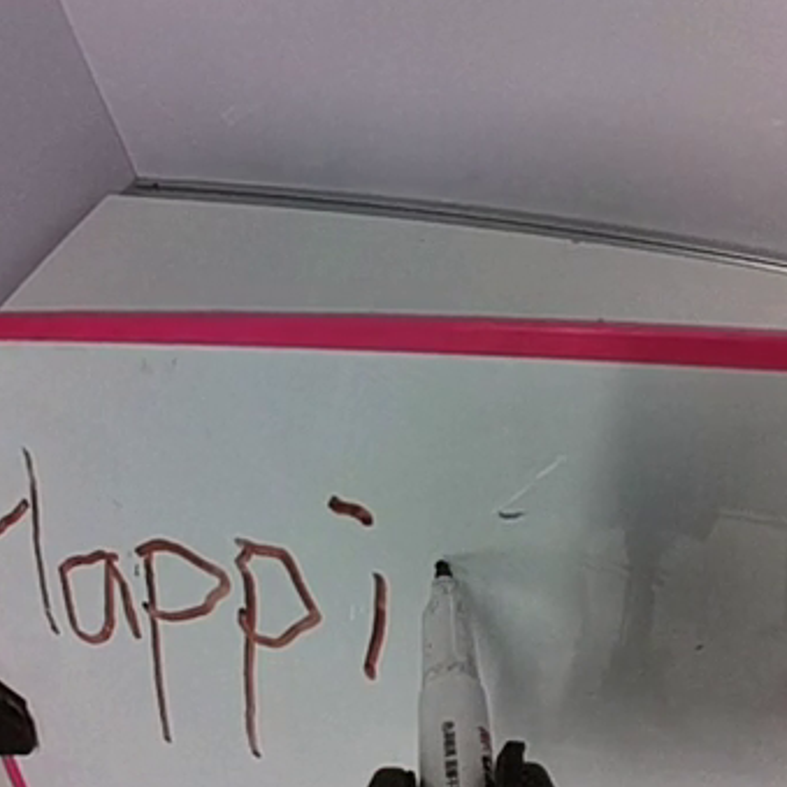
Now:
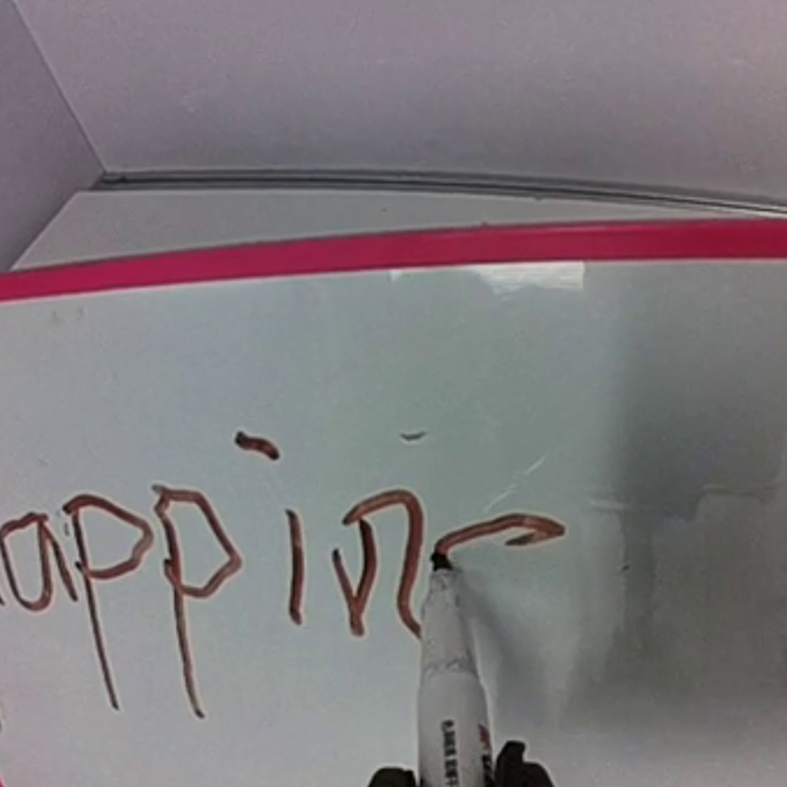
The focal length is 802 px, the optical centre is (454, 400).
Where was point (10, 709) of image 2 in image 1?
[51, 732]
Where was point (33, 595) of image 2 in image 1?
[93, 628]
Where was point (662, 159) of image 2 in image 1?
[698, 210]
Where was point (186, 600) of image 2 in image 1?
[258, 648]
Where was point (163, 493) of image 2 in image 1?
[246, 546]
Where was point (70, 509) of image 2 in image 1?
[143, 552]
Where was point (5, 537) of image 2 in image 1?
[68, 570]
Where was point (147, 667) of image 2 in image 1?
[206, 706]
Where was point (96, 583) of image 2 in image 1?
[162, 624]
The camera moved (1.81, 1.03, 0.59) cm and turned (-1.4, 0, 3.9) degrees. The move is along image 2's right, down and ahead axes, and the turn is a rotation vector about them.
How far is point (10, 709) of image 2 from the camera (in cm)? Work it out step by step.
Same point in image 1: (51, 732)
Lens distortion: too large to triangulate
Depth by eye ~ 19.9 cm
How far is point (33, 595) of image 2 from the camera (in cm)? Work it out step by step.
Same point in image 1: (93, 628)
Lens distortion: too large to triangulate
Depth by eye ~ 17.8 cm
